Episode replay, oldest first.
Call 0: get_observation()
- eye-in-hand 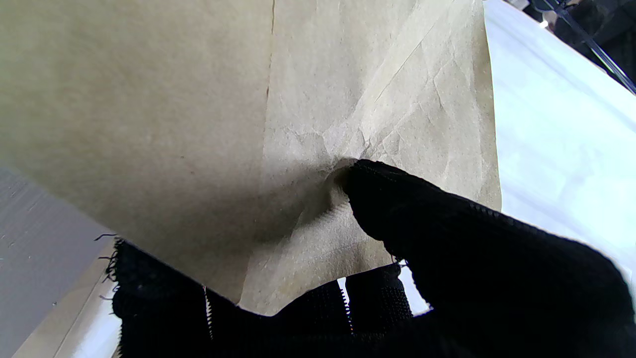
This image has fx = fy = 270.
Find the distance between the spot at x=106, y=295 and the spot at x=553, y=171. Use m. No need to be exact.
1.01
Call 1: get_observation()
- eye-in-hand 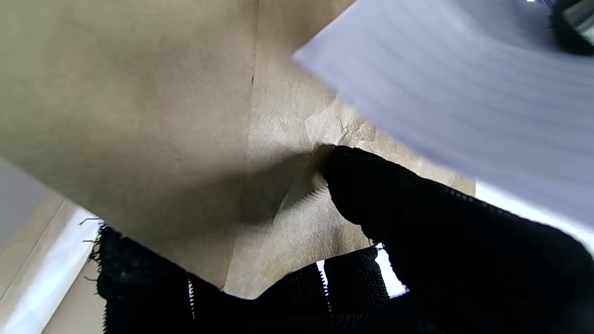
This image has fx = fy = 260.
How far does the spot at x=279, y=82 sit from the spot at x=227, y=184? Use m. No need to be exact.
0.04
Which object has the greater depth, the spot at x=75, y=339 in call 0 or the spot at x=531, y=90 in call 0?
spot at x=531, y=90 in call 0
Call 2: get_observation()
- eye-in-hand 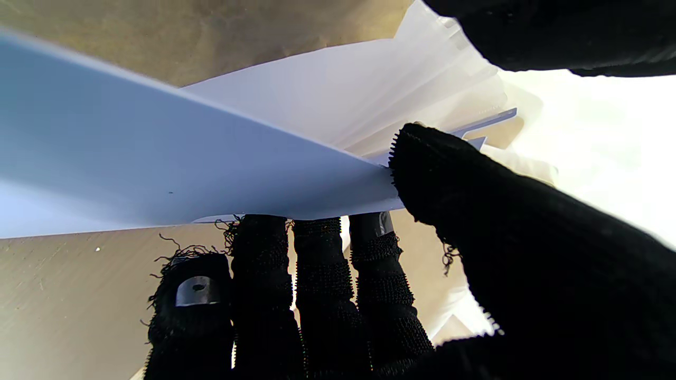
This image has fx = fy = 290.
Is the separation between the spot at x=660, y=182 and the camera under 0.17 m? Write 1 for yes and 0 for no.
0
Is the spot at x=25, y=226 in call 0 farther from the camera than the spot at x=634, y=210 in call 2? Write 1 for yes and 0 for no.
0
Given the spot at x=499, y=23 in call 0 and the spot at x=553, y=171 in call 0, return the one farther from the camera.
spot at x=499, y=23 in call 0
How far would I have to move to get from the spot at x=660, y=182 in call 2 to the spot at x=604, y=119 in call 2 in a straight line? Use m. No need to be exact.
0.12
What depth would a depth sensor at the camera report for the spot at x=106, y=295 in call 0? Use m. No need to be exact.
0.44
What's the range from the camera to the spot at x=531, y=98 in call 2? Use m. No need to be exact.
0.50
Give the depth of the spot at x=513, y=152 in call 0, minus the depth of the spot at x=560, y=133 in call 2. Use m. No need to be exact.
0.21
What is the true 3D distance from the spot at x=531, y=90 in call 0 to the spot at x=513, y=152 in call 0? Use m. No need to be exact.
0.23
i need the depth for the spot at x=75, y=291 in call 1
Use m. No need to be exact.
0.41
